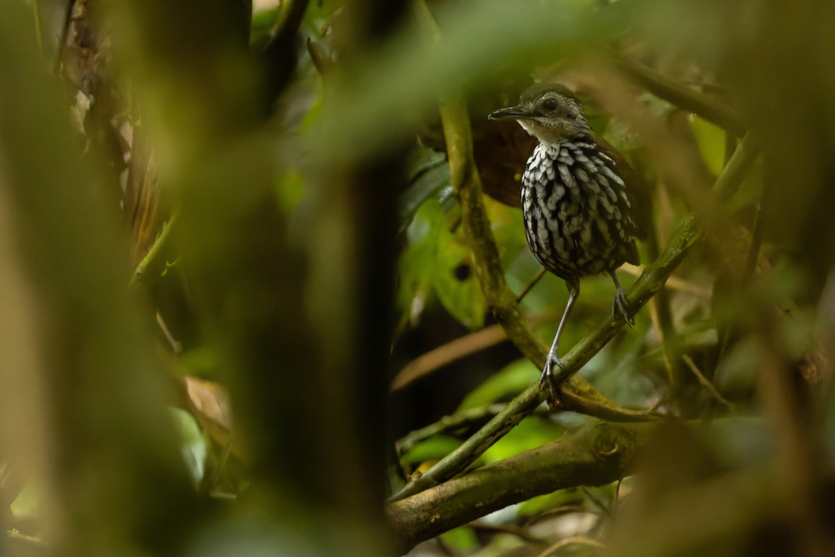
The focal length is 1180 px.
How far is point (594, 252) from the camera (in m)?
0.469
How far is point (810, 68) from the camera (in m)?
0.245
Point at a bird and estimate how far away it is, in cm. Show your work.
Location: (573, 202)
Edges: (555, 85), (558, 398)
Size in the image = sqrt((558 - 555)**2 + (398 - 85)**2) = 313 px
Real size ~ 12.5 cm
Distance = focal length * real size / size in the image = 1180 * 12.5 / 313 = 47.1 cm
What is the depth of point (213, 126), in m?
0.252
